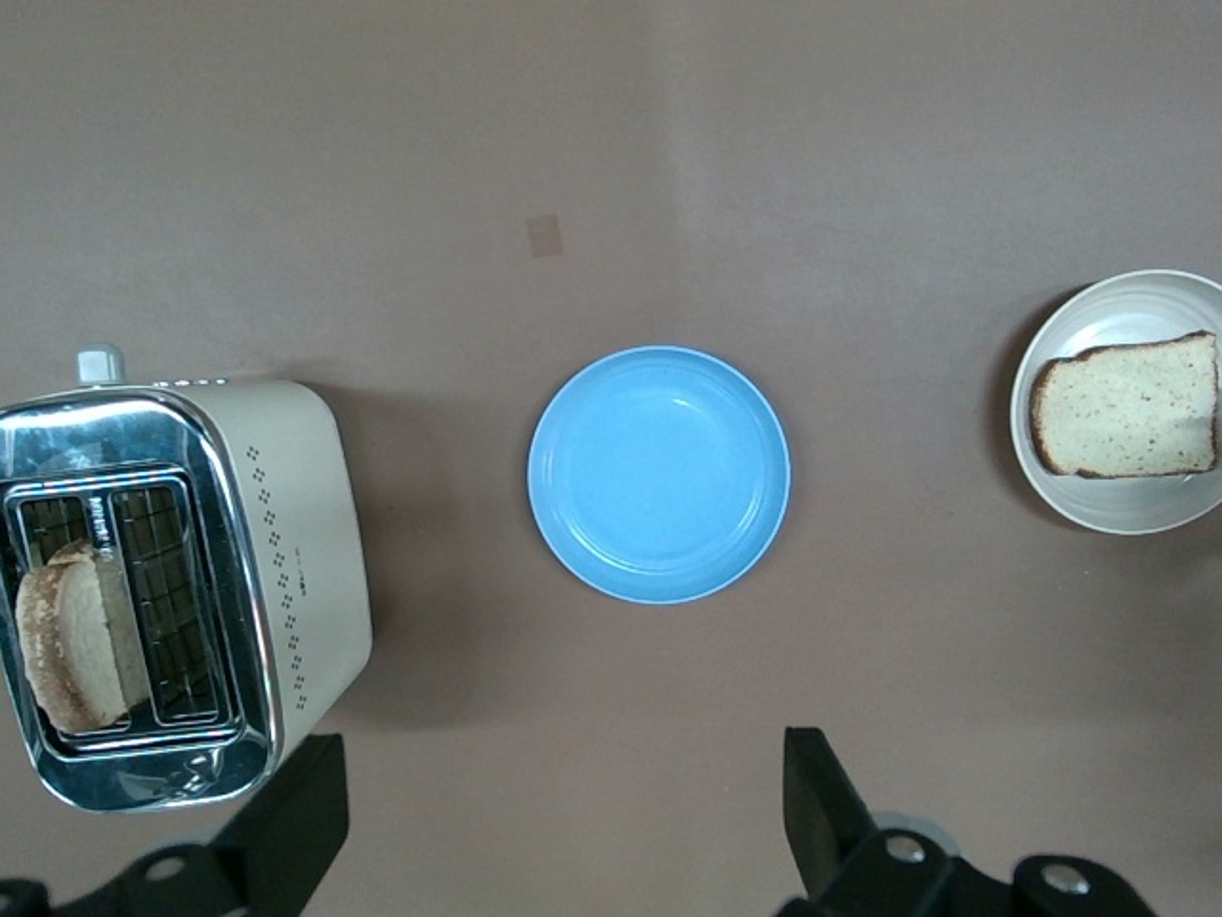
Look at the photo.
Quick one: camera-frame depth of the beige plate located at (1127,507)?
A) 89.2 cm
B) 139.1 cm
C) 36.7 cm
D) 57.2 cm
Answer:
D)
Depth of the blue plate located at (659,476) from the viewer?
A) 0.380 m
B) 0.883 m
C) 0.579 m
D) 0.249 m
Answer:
C)
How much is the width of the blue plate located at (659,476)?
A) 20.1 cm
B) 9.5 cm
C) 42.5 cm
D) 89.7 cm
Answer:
A)
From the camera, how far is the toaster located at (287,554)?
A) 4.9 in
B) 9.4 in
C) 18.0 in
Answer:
C)
